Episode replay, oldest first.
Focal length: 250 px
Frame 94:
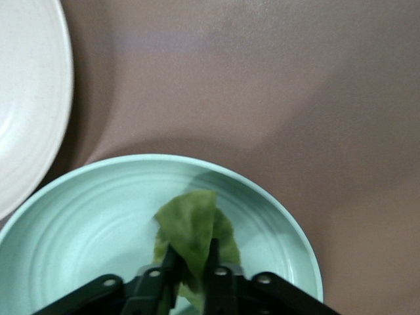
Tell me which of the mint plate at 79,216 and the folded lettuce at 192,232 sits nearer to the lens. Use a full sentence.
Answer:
Comparing the mint plate at 79,216 with the folded lettuce at 192,232, the nearer to the camera is the folded lettuce.
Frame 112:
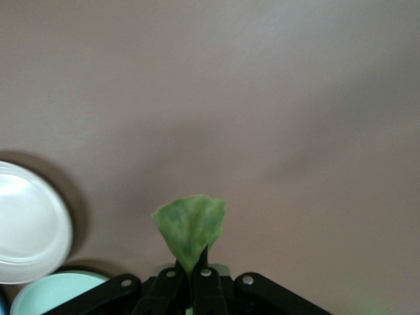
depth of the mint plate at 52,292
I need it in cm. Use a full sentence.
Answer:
Seen from the camera, the mint plate at 52,292 lies at a depth of 39 cm.
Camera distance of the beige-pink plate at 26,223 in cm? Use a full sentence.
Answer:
The range from the camera to the beige-pink plate at 26,223 is 36 cm.
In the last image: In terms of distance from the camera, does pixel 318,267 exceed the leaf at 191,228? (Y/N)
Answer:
Y
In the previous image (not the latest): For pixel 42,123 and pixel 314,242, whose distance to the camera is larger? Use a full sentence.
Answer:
Out of pixel 42,123 and pixel 314,242, the one further from the camera is pixel 314,242.
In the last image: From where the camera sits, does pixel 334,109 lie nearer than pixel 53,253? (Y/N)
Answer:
Y
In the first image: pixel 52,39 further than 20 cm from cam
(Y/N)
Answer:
N
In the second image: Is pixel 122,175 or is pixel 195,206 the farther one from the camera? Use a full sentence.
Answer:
Between pixel 122,175 and pixel 195,206, the greater distance from the camera belongs to pixel 122,175.
